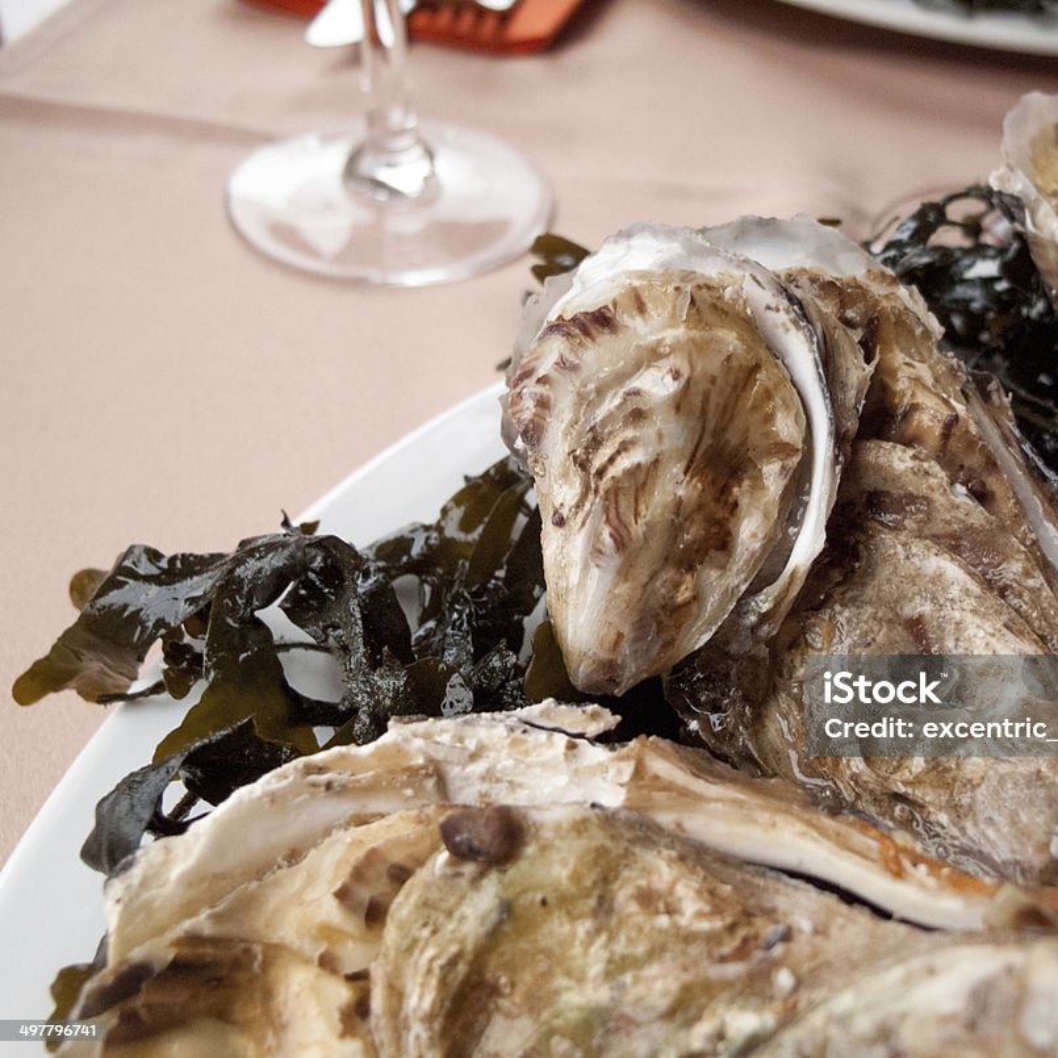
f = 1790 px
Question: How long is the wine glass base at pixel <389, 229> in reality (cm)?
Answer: I make the wine glass base at pixel <389, 229> about 7.8 cm.

